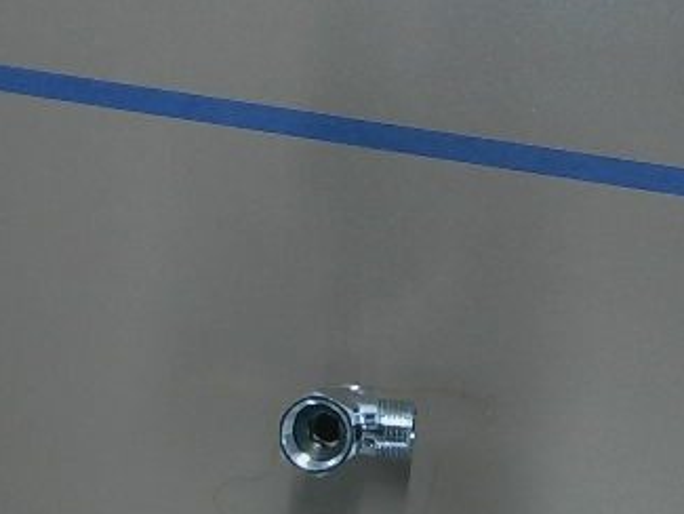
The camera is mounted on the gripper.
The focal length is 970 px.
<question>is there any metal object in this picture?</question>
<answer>yes, there's a shiny metal one.</answer>
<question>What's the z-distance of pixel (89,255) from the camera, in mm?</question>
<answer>386</answer>
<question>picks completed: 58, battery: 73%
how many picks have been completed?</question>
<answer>58 picks have been completed.</answer>
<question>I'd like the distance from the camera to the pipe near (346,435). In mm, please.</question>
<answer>315</answer>
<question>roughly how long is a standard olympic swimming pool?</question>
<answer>50 metres</answer>
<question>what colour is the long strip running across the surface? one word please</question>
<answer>blue</answer>
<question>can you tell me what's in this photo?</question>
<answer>a shiny threaded metal fitting sits on a plain grey surface with a strip of blue tape running across it.</answer>
